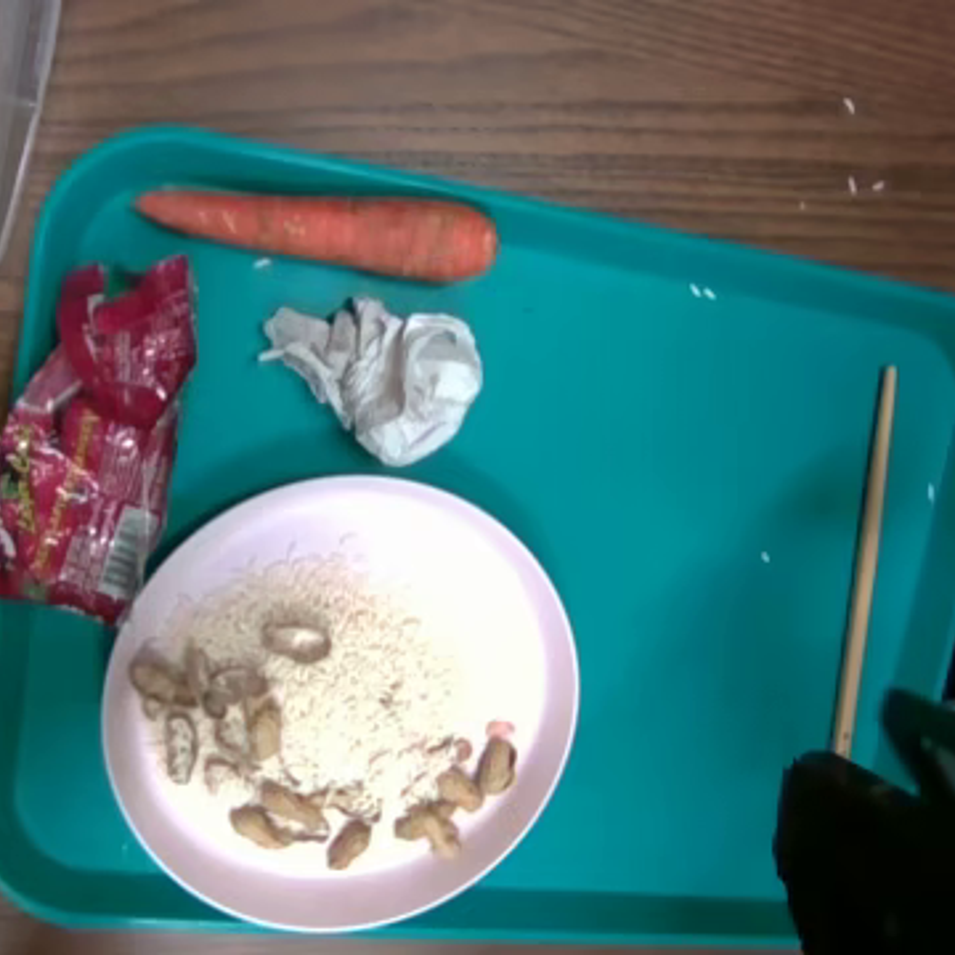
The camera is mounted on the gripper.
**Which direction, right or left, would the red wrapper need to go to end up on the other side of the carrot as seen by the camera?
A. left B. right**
B. right

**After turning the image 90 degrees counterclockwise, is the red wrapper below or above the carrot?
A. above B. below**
B. below

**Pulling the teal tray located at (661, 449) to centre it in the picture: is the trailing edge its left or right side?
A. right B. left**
A. right

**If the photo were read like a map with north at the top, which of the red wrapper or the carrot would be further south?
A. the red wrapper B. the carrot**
A. the red wrapper

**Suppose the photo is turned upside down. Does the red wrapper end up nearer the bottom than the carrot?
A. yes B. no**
B. no

